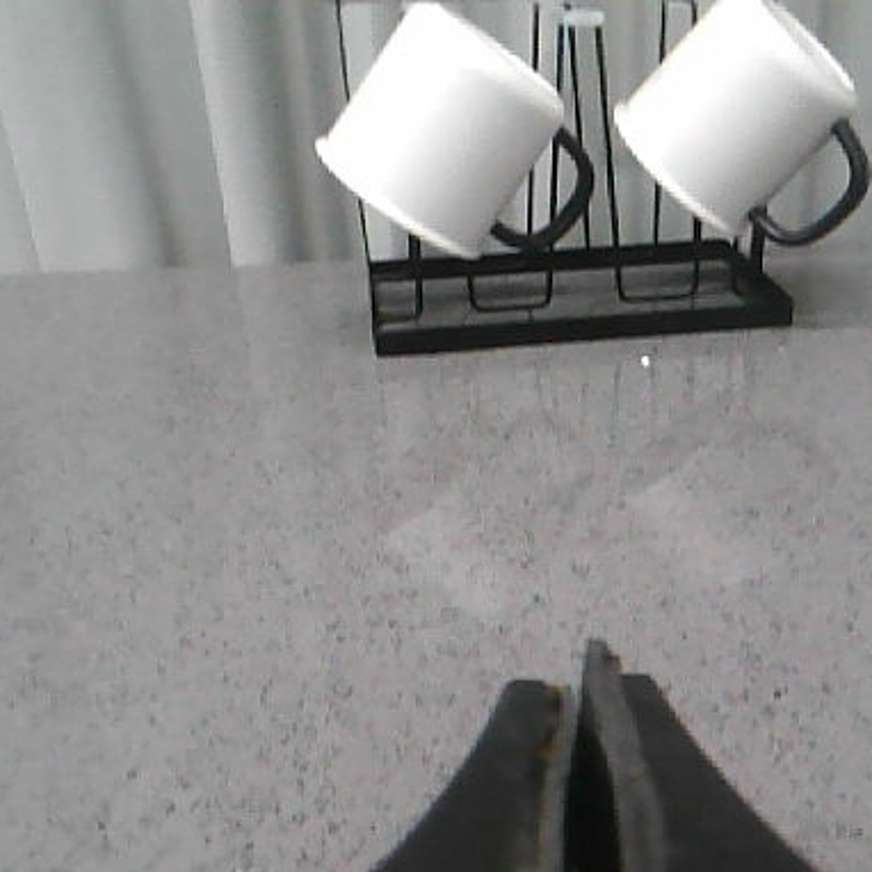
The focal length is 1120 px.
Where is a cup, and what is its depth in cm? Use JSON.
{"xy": [450, 119], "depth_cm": 49.8}
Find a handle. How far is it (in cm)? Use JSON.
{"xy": [857, 188], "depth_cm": 54.1}
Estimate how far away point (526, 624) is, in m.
0.36
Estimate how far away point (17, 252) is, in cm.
73.0
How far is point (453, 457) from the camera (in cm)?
47.6
